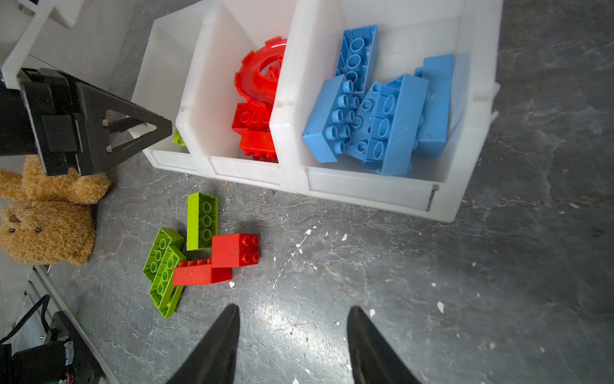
Picture-wise, does getting the blue lego at pixel column 327, row 128 to the green lego at pixel column 201, row 203 require moving it down or up?
down
which way must the green lego at pixel column 201, row 203 travel sideways to end up centred in the photo?
right
Look at the blue lego at pixel column 327, row 128. Is the green lego at pixel column 201, row 203 closer to the camera than that, or farther?
farther
In the photo, is the blue lego at pixel column 327, row 128 further right or further left than the green lego at pixel column 201, row 203?
right
